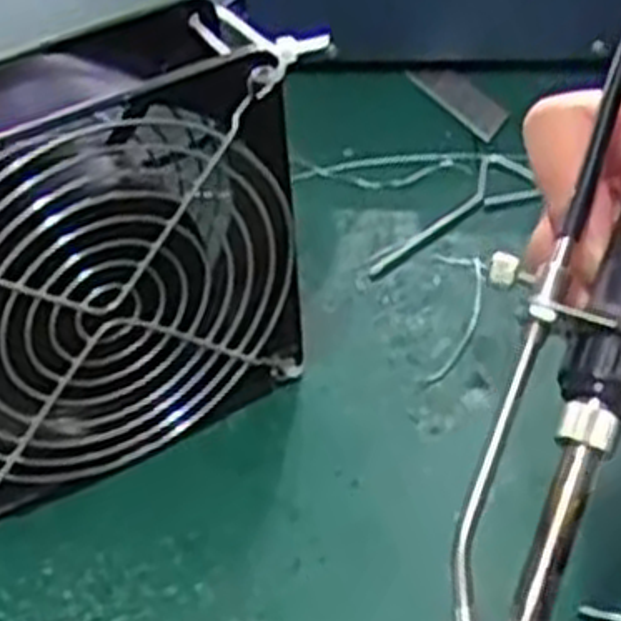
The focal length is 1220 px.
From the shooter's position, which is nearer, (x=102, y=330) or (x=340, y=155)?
(x=102, y=330)

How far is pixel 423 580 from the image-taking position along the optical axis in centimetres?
33.6

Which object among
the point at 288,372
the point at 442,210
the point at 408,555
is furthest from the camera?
the point at 442,210

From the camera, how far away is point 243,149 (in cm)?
31.8

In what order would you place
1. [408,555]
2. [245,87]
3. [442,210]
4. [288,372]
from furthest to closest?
[442,210] > [288,372] > [408,555] > [245,87]

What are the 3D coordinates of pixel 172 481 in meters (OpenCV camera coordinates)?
(-0.041, 0.051, 0.367)

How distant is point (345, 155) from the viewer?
464 millimetres

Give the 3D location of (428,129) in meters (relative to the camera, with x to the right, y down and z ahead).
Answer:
(0.046, -0.071, 0.474)

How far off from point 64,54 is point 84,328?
72 millimetres

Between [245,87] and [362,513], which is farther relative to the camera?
[362,513]

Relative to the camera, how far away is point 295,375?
38.8 centimetres

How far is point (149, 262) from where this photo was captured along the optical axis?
1.065 feet

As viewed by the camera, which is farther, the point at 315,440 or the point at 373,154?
the point at 373,154

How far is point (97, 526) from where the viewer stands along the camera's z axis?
1.160ft

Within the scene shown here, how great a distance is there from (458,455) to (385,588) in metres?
0.050

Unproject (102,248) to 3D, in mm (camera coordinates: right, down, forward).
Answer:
(-54, -16, 314)

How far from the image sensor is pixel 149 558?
1.131 feet

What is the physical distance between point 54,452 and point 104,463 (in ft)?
0.062

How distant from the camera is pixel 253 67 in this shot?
310mm

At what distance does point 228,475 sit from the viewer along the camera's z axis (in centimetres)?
36.8

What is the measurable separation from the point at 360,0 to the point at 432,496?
225 millimetres

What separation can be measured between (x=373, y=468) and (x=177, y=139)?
4.64 inches
